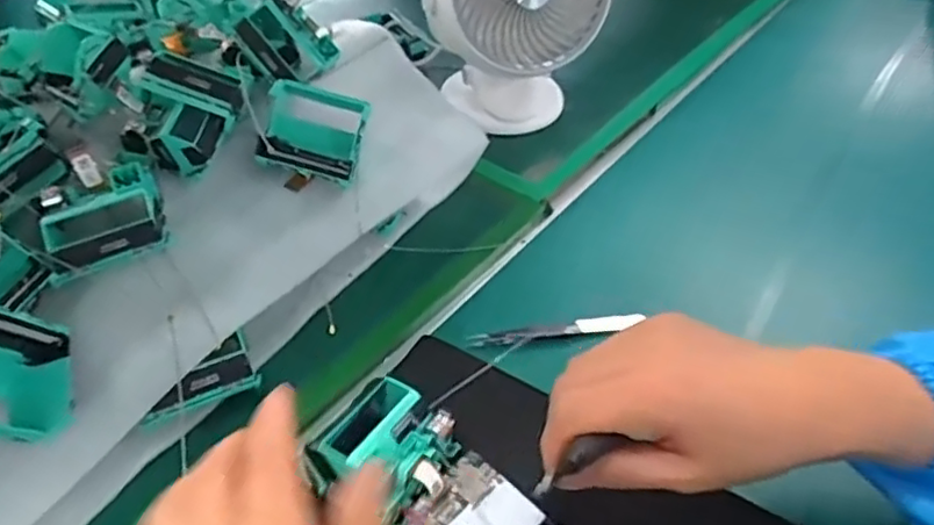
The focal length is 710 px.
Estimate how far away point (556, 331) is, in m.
0.480
